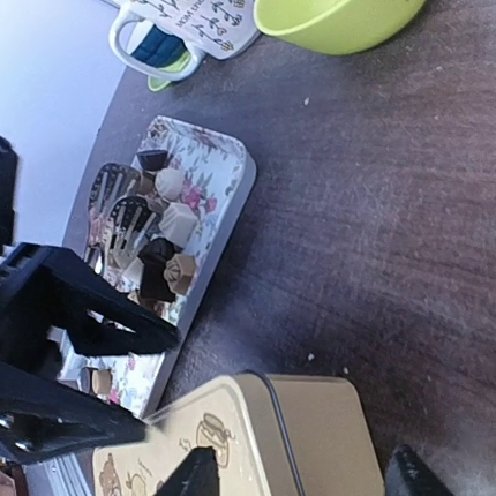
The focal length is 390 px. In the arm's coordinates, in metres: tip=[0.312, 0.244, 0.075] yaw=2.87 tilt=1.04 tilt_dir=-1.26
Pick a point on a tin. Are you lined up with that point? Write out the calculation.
Tin: pixel (277, 443)
Going straight down, the gripper lands at: (414, 441)
Offset right in the picture: about -0.021 m
Offset up in the picture: about 0.005 m
Picture right, in the arm's axes = (cos(yaw), sin(yaw)) = (cos(2.87), sin(2.87)) = (-0.963, 0.268)
Picture up, in the arm's axes = (-sin(yaw), cos(yaw)) = (-0.268, -0.963)
Move = offset right * picture right + offset up * picture up = -0.021 * (-0.963, 0.268) + 0.005 * (-0.268, -0.963) = (0.019, -0.010) m
New position = tip + move = (0.312, 0.244) + (0.019, -0.010) = (0.331, 0.234) m
Length of the move = sqrt(0.019^2 + (-0.010)^2) = 0.021 m
Lined up (within 0.02 m)? 0.021 >= 0.02, so no
